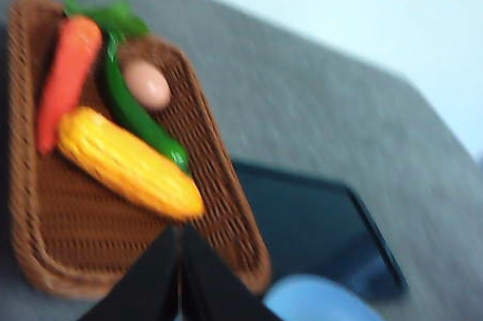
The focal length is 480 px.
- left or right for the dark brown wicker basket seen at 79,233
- Left
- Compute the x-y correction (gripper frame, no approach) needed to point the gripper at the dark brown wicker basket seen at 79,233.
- Left: 7.6 centimetres / down: 13.3 centimetres
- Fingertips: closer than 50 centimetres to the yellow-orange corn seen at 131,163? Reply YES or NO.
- YES
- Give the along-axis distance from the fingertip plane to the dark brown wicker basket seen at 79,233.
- 20.3 centimetres
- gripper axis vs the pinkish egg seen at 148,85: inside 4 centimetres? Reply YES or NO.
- NO
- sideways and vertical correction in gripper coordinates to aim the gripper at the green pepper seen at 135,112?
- Left: 4.3 centimetres / down: 7.9 centimetres
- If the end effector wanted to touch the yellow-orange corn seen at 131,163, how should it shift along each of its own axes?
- Left: 3.9 centimetres / down: 9.1 centimetres / forward: 23.7 centimetres
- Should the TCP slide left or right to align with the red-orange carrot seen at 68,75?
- Left
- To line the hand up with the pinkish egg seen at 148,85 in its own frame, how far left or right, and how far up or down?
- Left: 3.3 centimetres / down: 6.3 centimetres
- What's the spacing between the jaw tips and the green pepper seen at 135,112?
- 33.9 centimetres
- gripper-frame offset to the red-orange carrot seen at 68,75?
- Left: 9.8 centimetres / down: 3.6 centimetres / forward: 29.8 centimetres
